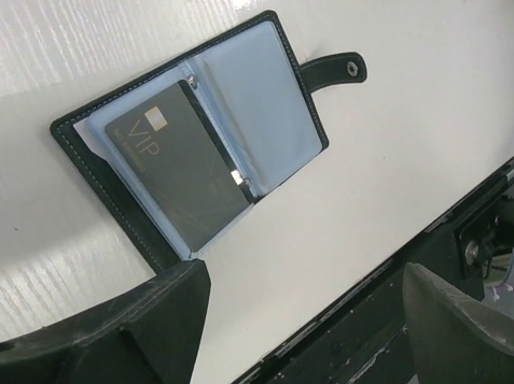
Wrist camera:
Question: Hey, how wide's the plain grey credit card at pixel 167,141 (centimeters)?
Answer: 5.1 centimeters or so.

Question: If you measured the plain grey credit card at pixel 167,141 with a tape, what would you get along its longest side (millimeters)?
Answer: Maybe 85 millimeters.

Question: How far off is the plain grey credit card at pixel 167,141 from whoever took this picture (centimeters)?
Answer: Depth: 23.1 centimeters.

